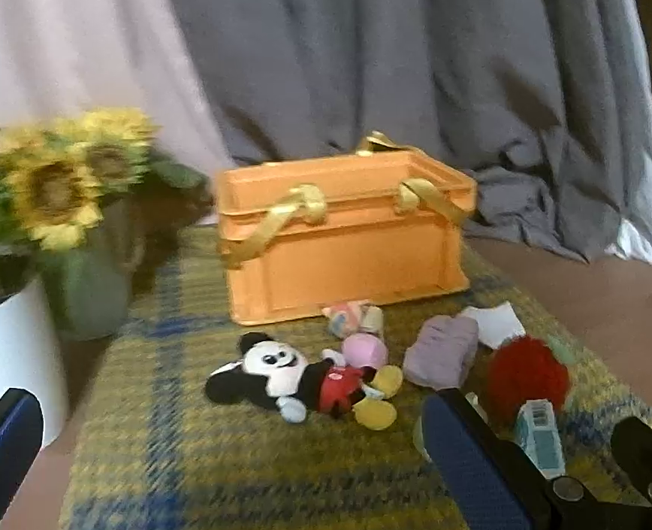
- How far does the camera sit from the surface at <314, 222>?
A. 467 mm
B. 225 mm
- A. 467 mm
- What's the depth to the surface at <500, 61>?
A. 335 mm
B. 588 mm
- B. 588 mm
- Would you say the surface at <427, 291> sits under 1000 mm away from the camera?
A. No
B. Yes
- B. Yes
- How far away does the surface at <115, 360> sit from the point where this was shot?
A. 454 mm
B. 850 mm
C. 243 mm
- A. 454 mm
